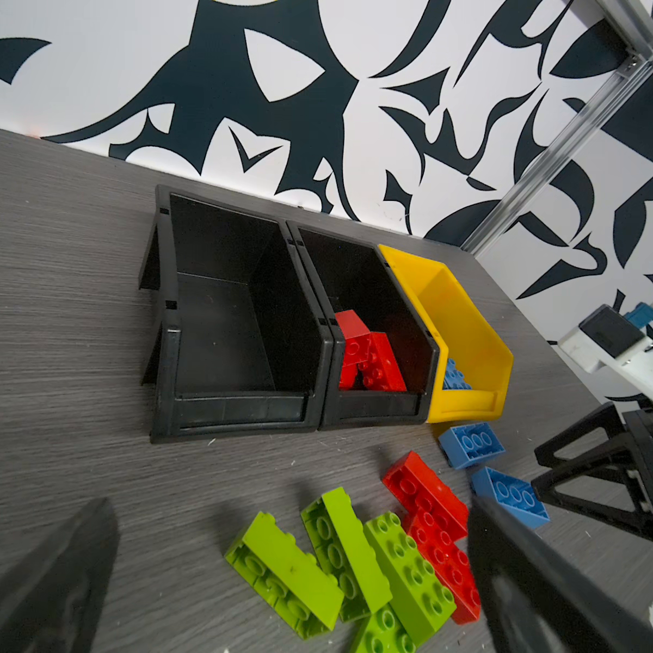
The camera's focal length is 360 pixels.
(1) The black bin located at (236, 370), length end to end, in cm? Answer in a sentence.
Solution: A ruler laid along the black bin located at (236, 370) would read about 19.3 cm.
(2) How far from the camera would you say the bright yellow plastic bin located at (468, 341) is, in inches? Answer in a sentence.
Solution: Looking through the camera, the bright yellow plastic bin located at (468, 341) is about 16.8 in away.
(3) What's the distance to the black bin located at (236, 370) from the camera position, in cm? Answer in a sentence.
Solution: From where the picture was taken, the black bin located at (236, 370) is about 31.7 cm away.
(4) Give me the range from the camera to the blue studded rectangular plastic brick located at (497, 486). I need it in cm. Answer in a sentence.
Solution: Looking through the camera, the blue studded rectangular plastic brick located at (497, 486) is about 33.1 cm away.
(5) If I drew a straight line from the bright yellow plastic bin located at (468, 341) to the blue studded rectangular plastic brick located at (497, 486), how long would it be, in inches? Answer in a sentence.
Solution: The distance of the bright yellow plastic bin located at (468, 341) from the blue studded rectangular plastic brick located at (497, 486) is about 6.0 in.
